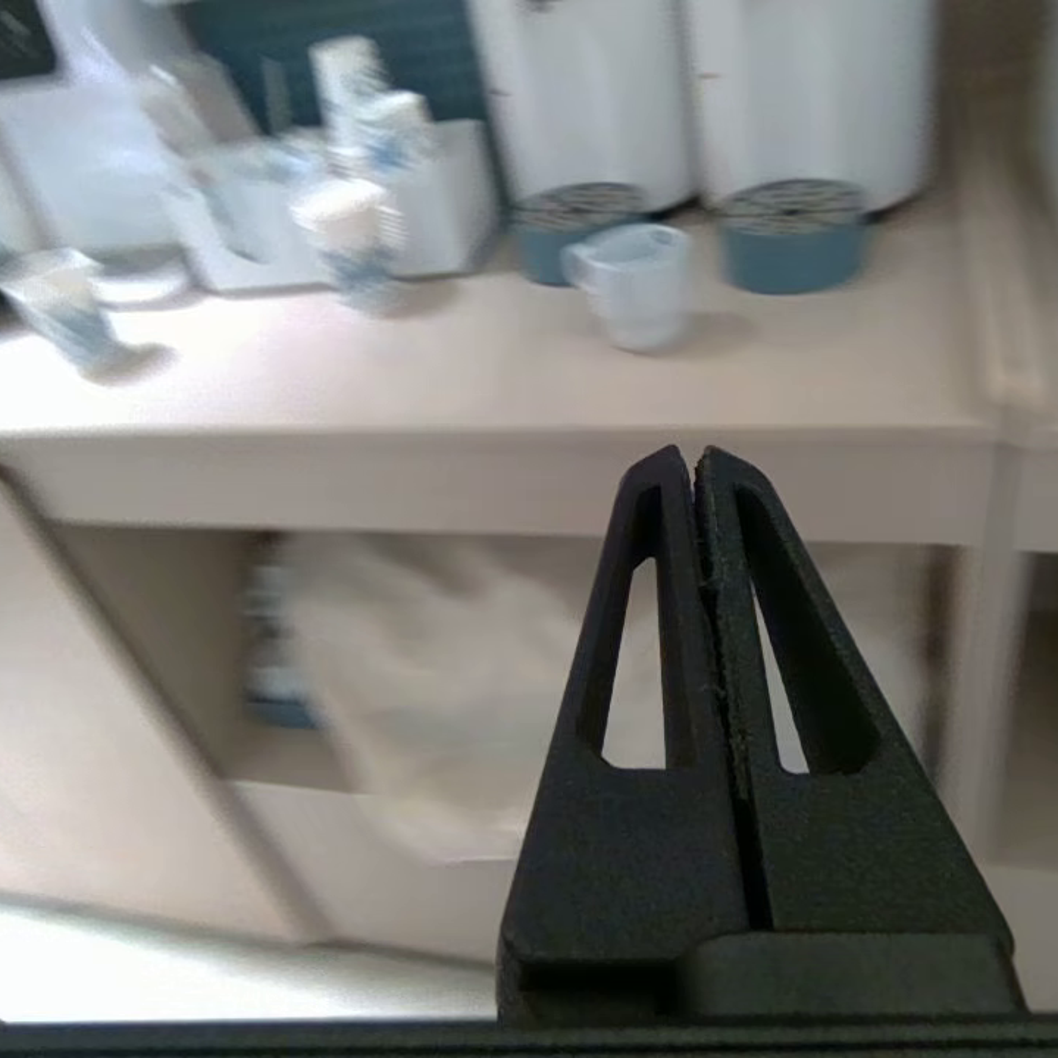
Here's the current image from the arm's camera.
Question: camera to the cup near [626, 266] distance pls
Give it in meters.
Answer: It's roughly 0.682 m from the lens.

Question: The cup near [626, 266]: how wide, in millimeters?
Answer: Approximately 81 mm.

